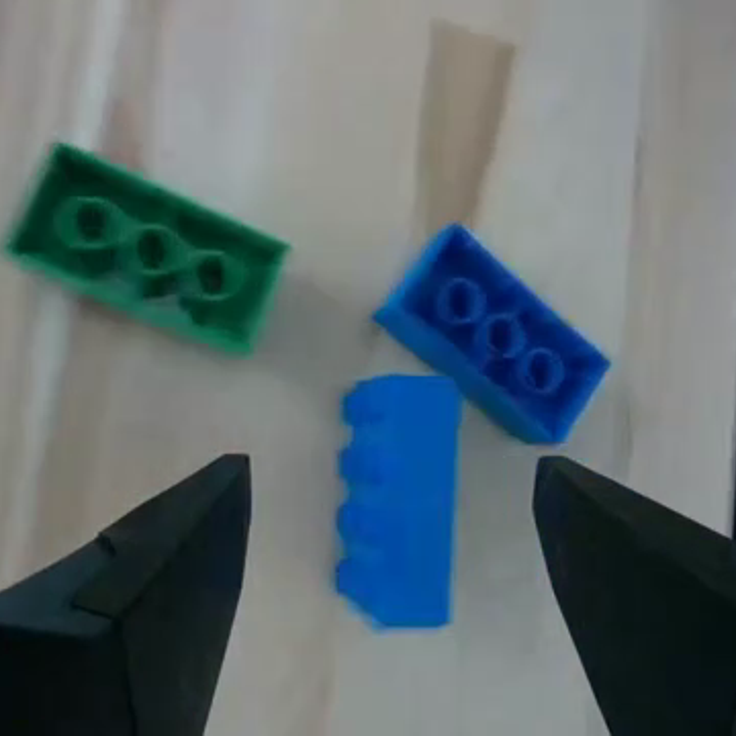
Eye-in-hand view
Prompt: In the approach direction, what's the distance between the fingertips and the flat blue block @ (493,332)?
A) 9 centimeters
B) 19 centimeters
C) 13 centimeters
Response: A)

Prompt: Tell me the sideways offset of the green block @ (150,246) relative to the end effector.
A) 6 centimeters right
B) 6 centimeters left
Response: B)

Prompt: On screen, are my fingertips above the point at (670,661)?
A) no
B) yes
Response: B)

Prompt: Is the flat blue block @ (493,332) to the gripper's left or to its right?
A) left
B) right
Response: B)

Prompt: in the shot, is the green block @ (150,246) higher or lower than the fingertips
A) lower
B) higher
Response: B)

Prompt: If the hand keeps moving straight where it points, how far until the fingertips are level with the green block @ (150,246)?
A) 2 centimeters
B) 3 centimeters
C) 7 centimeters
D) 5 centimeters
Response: C)

